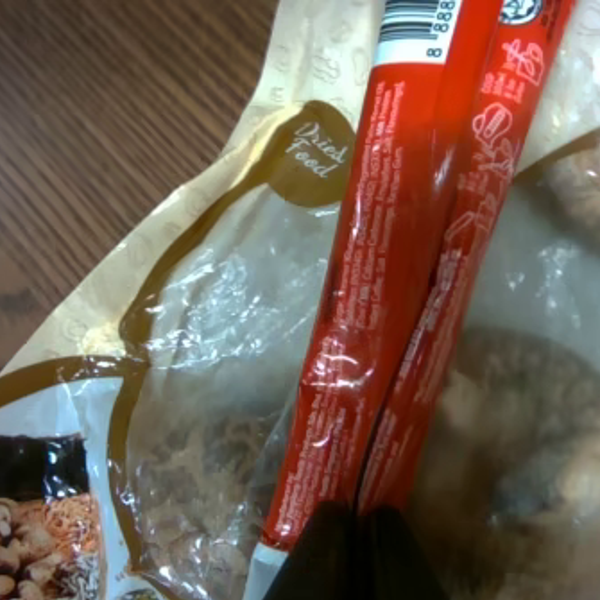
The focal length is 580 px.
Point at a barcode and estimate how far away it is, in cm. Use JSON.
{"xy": [416, 33], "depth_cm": 9.2}
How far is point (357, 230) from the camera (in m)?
0.094
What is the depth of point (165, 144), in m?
0.140
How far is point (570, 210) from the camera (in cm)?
10.6
